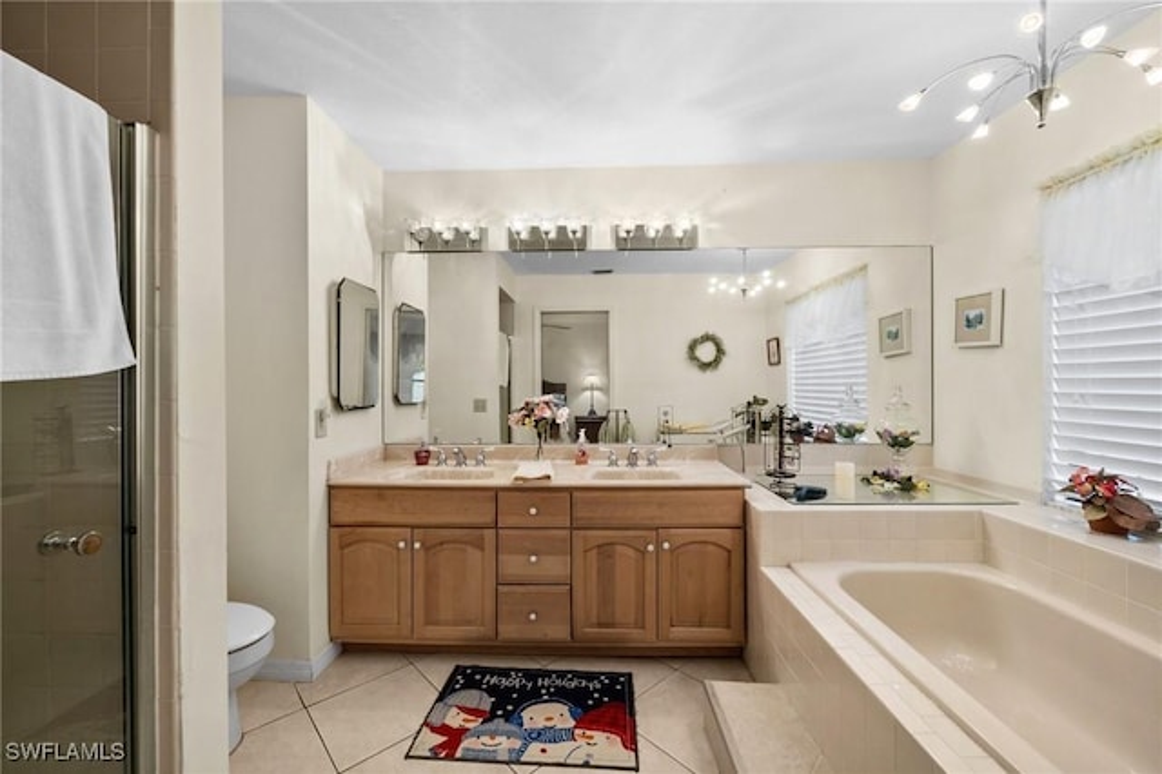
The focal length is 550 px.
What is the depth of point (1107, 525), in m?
1.80
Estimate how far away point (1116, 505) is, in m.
1.78
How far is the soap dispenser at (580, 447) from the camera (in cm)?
303.9
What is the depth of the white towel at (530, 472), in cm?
261.8
